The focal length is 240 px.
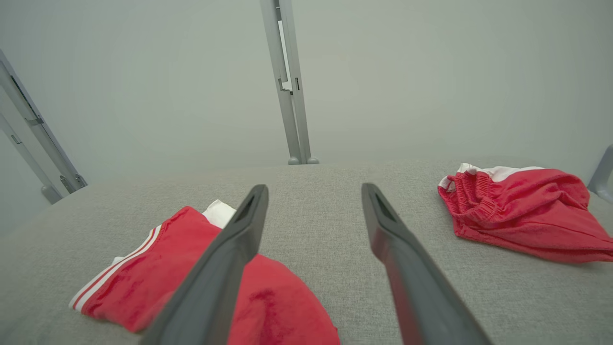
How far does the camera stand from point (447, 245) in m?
0.271

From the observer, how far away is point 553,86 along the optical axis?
59.8cm

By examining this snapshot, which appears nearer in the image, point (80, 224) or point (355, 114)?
point (80, 224)

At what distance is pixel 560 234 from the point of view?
0.743 feet

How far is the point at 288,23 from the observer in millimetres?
626

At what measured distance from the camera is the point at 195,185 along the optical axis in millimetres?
474

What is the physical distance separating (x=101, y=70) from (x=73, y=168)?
51.9cm

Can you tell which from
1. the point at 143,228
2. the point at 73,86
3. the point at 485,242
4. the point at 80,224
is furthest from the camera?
the point at 73,86

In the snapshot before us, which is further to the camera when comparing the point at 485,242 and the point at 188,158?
the point at 188,158

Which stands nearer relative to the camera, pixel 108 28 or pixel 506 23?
pixel 506 23

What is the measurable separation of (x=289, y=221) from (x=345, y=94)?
0.479 meters

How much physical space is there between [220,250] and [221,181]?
16.70 inches

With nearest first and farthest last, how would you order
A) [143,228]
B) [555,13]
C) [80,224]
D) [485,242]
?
[485,242] < [143,228] < [80,224] < [555,13]

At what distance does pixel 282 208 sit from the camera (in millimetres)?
365

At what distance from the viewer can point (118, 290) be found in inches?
9.58

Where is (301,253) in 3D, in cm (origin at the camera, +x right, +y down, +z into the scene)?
(-0.7, 10.0, 28.7)

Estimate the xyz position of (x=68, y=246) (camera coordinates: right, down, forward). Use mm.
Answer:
(-380, 119, 359)

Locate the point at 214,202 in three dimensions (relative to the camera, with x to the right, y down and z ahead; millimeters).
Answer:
(-150, 51, 384)

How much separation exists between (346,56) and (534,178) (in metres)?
0.510

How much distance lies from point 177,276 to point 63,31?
38.61 inches

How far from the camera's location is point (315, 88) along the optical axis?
694mm

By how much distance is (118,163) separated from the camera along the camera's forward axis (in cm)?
95.0

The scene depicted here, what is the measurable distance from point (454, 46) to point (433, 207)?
494 millimetres
